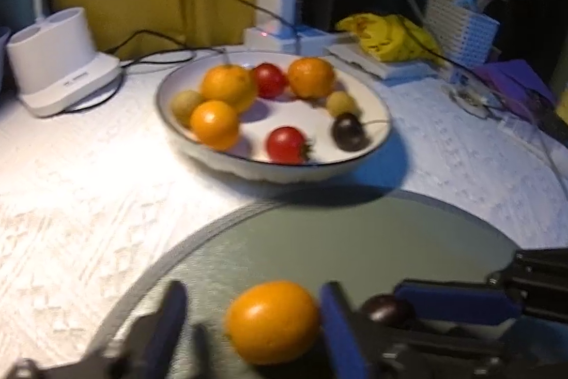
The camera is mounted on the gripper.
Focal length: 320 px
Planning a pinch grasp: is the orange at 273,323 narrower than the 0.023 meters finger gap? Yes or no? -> No
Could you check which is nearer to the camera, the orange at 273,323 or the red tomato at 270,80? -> The orange
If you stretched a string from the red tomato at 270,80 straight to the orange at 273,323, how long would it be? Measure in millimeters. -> Approx. 201 millimeters
